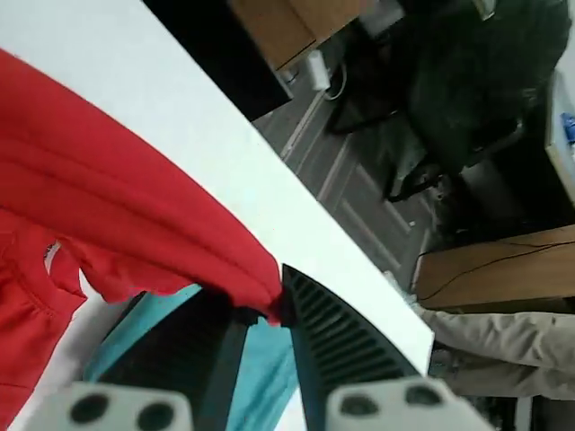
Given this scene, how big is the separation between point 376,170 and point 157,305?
161.1cm

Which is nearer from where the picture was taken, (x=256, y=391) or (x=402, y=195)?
(x=256, y=391)

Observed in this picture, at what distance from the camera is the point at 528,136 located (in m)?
1.741

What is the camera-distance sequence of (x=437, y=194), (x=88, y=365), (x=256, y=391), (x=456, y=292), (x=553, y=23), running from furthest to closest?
(x=437, y=194) > (x=456, y=292) > (x=553, y=23) > (x=256, y=391) > (x=88, y=365)

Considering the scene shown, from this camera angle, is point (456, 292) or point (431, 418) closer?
point (431, 418)

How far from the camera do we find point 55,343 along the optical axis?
29.1 cm

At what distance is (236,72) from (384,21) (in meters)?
0.943

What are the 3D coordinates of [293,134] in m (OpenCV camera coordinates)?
(-0.008, -0.303, 1.499)

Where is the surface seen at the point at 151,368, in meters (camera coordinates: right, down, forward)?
(-0.031, 0.033, 0.088)

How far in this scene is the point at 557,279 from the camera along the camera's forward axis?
1.452 m

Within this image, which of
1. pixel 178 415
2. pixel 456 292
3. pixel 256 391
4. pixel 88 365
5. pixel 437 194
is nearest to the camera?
pixel 178 415

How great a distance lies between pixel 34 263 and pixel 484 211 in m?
2.121

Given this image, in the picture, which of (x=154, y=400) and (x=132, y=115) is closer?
(x=154, y=400)

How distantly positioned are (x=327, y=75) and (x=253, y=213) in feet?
4.699

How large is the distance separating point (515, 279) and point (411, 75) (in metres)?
0.874

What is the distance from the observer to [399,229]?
6.049 ft

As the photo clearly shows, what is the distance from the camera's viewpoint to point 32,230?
0.943 feet

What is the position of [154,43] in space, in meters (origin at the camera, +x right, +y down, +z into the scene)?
(-0.138, -0.170, 0.400)

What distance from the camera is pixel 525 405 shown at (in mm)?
1483

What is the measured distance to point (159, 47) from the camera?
0.402 metres

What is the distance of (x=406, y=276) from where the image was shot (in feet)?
5.885

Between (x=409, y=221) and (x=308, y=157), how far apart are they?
0.666 m

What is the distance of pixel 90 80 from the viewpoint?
0.349 metres
